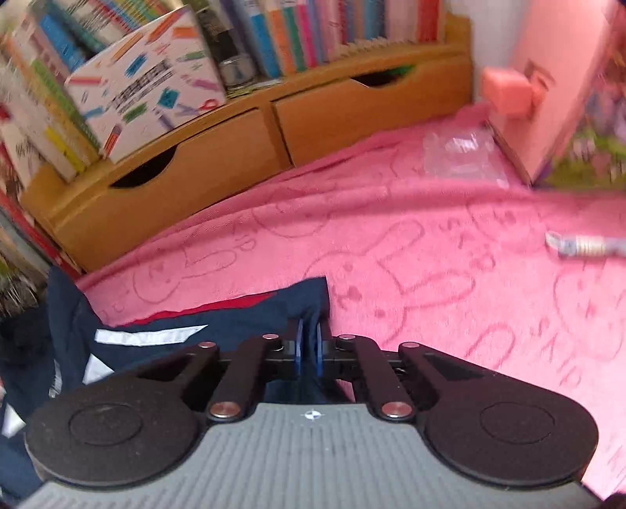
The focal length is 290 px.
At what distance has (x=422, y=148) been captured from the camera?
0.665 ft

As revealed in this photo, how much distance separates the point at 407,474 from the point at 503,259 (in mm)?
145

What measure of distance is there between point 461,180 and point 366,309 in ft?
0.383

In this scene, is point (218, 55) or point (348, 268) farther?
point (218, 55)

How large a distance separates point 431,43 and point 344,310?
0.924 ft

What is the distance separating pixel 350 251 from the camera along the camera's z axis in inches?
6.67

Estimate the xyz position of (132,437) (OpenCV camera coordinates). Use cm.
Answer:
(-3.7, 3.8, 4.3)

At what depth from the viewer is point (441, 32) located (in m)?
0.226

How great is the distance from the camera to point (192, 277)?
0.602 ft

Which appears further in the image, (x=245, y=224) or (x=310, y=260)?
(x=245, y=224)

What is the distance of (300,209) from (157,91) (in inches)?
6.19

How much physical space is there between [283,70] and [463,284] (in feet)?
0.739

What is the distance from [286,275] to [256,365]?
0.306 feet

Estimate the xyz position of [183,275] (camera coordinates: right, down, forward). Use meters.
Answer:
(-0.087, 0.015, 0.185)

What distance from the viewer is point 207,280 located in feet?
0.587

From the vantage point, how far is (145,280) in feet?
0.625

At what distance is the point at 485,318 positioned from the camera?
0.126 metres

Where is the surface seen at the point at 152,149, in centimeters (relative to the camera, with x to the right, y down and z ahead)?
(-13.6, -8.8, 21.1)

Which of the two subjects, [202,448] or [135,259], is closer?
[202,448]

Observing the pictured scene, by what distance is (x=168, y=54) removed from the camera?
0.564 ft

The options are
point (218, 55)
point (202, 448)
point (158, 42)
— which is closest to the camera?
point (202, 448)

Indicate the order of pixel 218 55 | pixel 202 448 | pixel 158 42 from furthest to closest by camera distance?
pixel 218 55 → pixel 158 42 → pixel 202 448

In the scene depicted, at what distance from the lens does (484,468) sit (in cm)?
3.4
